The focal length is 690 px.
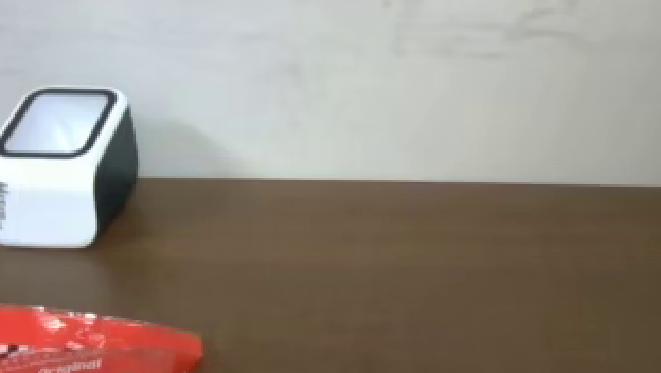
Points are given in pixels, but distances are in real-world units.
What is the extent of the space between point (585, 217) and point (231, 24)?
1.104ft

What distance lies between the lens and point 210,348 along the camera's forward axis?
410 mm

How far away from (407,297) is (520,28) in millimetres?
260

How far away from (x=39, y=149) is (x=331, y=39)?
0.803ft

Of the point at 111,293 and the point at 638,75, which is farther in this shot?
the point at 638,75

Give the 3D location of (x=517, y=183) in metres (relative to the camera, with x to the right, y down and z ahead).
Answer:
(0.174, -0.002, 0.628)

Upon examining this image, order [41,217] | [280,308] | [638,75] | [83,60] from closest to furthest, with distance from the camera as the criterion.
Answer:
[280,308] < [41,217] < [638,75] < [83,60]

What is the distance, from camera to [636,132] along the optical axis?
1.955 ft

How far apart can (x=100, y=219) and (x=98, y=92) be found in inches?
4.46

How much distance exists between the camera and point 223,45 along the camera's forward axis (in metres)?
0.607

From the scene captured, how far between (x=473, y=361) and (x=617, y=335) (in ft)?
0.316

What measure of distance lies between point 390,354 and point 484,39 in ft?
0.990

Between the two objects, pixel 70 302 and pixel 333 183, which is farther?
pixel 333 183

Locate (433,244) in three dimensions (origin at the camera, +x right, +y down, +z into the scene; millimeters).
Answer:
(80, 45, 523)

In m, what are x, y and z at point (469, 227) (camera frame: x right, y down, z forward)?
(0.113, 0.034, 0.548)

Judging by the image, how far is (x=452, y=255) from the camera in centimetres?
50.7

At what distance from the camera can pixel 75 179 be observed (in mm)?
511

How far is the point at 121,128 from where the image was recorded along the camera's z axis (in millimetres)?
564

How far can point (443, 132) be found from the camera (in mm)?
617

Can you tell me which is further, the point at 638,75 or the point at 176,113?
the point at 176,113

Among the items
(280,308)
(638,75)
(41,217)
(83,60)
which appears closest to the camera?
(280,308)

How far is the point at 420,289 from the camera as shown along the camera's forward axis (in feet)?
1.521

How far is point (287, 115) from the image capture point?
0.626 meters
